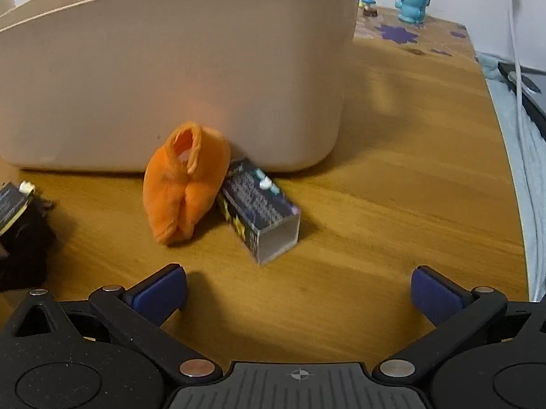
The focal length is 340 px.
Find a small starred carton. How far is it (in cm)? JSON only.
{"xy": [261, 218], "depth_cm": 15.0}
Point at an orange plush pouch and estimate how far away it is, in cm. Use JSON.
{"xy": [184, 180], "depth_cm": 14.9}
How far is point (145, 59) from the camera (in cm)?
13.3
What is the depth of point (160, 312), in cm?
10.3
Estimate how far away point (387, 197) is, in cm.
19.3
